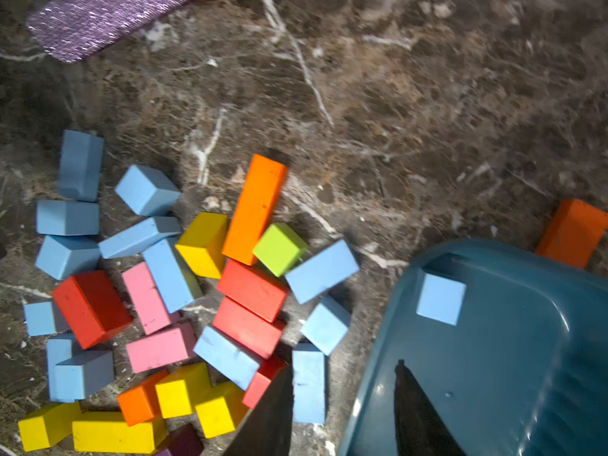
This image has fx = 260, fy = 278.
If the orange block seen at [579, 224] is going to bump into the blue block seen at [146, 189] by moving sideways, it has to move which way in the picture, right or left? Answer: left
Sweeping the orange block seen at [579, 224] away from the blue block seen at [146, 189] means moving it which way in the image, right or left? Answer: right
